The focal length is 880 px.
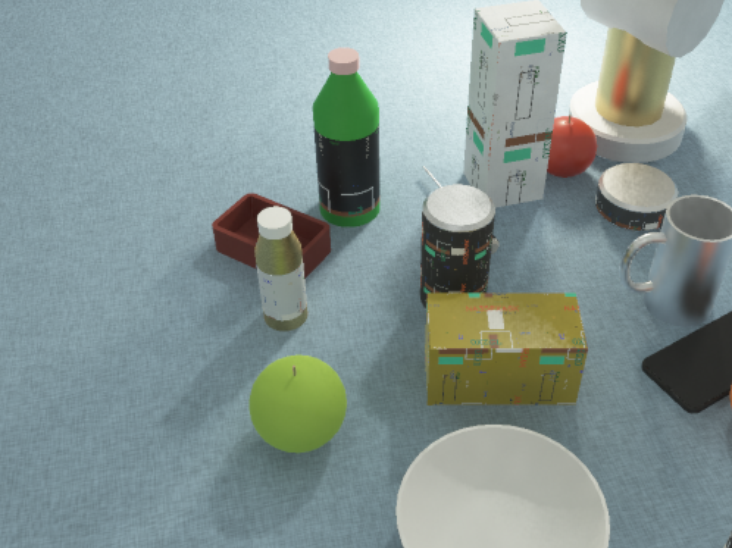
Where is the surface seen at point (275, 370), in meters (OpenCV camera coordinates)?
(-0.073, 0.079, 0.724)

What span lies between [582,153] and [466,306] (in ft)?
0.998

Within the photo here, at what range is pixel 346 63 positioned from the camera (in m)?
0.841

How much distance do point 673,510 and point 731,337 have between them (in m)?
0.202

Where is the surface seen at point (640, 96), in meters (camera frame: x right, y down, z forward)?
(0.315, -0.204, 0.998)

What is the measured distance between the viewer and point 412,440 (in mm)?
758

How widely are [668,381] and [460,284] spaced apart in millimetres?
205

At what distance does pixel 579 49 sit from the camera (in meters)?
1.226

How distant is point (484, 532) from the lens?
690 millimetres

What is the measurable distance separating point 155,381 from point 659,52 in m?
0.636

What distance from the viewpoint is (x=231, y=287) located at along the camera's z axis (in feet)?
2.943

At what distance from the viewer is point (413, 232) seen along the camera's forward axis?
3.121ft

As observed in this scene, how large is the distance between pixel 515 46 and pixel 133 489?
527 millimetres

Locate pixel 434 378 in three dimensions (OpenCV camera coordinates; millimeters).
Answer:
(59, 89, 758)

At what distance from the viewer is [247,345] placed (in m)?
0.840

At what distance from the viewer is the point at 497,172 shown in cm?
94.3

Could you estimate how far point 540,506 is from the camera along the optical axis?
704 mm
